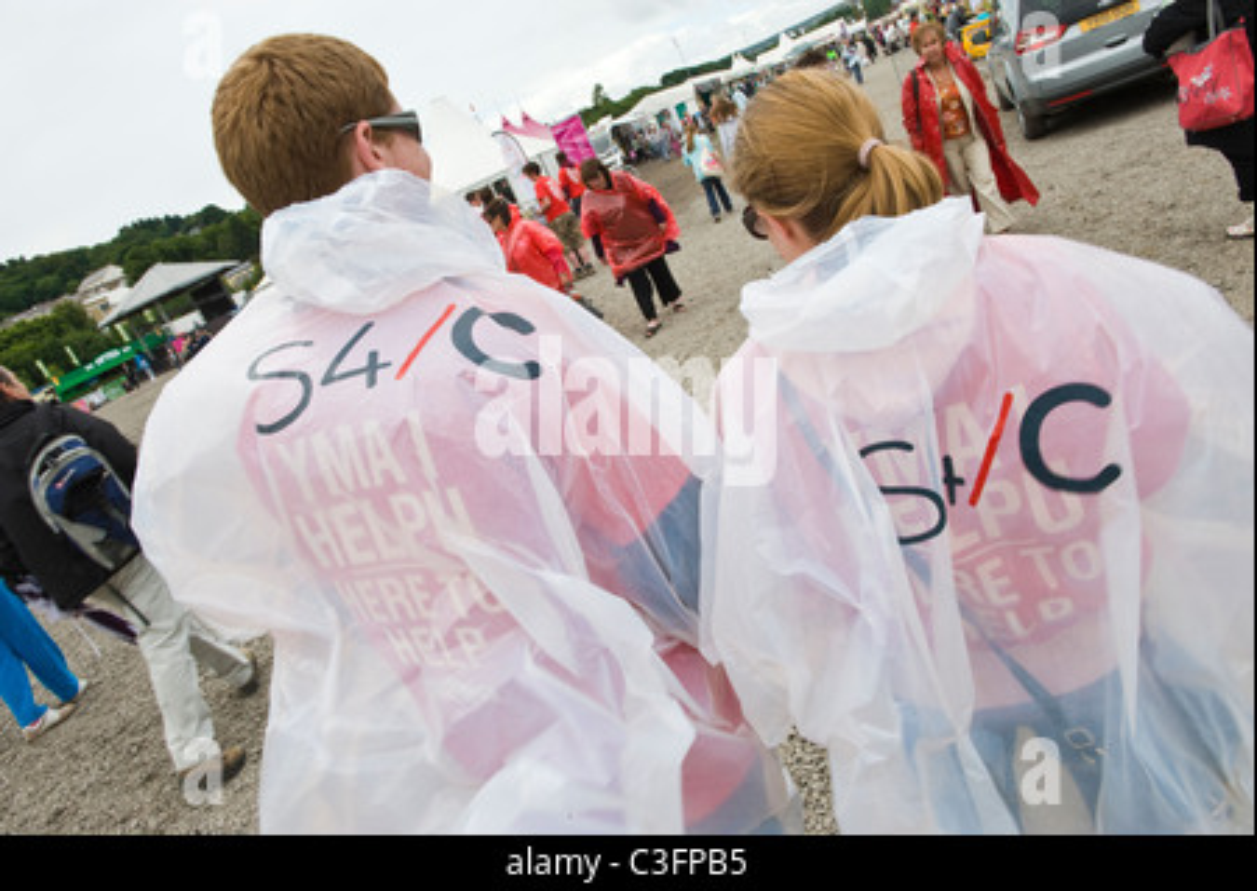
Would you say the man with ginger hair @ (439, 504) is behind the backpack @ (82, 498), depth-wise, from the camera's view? No
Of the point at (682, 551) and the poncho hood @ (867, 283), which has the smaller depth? The poncho hood @ (867, 283)
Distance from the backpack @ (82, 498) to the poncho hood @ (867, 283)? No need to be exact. 2.2 m
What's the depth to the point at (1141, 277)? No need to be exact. 1.1 m
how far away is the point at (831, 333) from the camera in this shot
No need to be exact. 1.1 m
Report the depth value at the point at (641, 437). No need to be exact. 1.3 m
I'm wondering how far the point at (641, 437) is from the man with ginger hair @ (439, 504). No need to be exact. 0.3 m
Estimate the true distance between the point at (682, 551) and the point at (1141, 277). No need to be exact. 0.6 m
